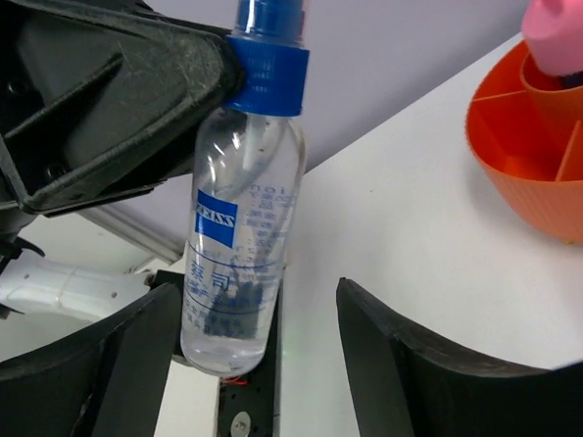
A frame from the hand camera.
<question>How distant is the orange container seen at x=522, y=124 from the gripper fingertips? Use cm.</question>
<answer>24 centimetres</answer>
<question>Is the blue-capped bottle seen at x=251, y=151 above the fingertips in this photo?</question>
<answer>yes</answer>
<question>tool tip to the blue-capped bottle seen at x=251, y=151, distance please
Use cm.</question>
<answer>6 centimetres</answer>
